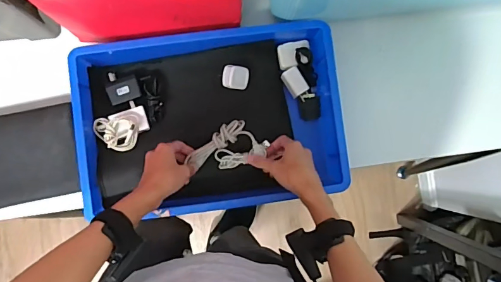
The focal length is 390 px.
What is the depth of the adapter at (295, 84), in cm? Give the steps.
Edges: (290, 67), (306, 93)
Actual span ≈ 5.5 cm
Span in the image = √((306 − 290)² + (93 − 67)²) = 31 px
Distance = focal length × actual span / span in the image = 390 × 5.5 / 31 = 69.2 cm
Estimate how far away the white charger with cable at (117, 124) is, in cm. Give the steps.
Edges: (95, 135), (144, 110)
Actual span ≈ 9.4 cm
Span in the image = √((144 − 95)² + (135 − 110)²) = 55 px
Distance = focal length × actual span / span in the image = 390 × 9.4 / 55 = 66.7 cm
